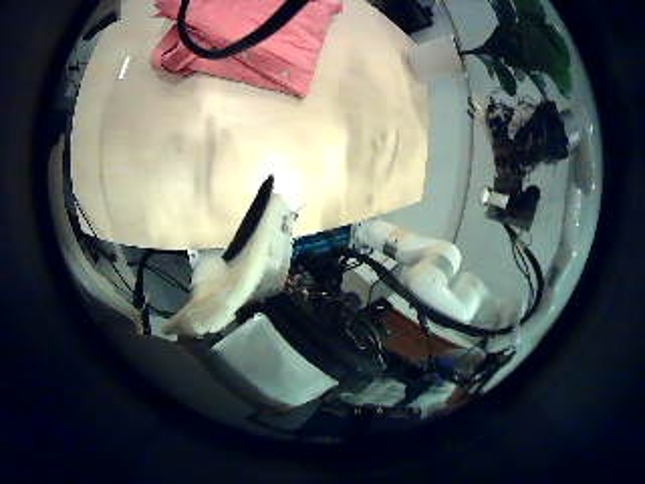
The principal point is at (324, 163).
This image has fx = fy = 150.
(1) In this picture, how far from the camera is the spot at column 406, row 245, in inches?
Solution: roughly 13.2 in
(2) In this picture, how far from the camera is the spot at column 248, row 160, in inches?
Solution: roughly 10.1 in
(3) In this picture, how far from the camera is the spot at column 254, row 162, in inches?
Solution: roughly 10.4 in
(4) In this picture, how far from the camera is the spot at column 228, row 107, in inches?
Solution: roughly 8.9 in
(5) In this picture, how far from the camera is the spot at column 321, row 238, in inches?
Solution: roughly 16.8 in
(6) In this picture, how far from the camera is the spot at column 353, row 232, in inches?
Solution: roughly 19.0 in
